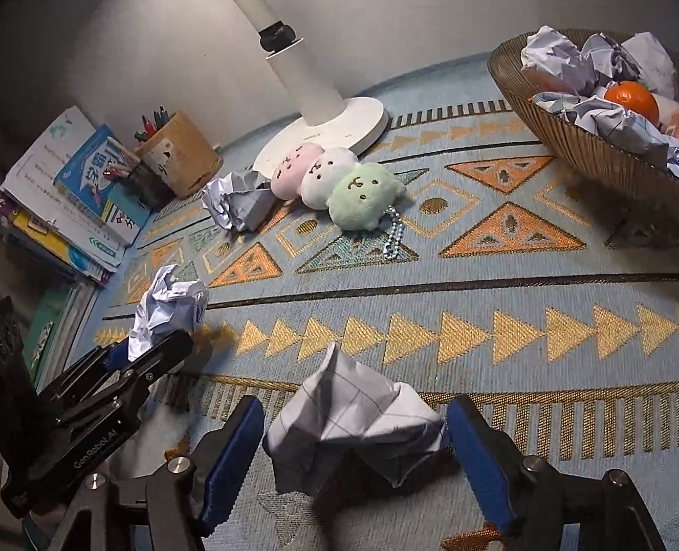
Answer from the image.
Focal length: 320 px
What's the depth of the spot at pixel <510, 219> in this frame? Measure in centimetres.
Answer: 16.7 cm
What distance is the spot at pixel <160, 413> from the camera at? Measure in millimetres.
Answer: 208 mm
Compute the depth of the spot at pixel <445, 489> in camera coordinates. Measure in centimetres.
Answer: 10.3 cm
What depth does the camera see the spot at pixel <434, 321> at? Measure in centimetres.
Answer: 15.3 cm
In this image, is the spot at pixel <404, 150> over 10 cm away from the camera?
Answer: yes
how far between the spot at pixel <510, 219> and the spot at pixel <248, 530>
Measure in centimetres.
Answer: 23.5 cm
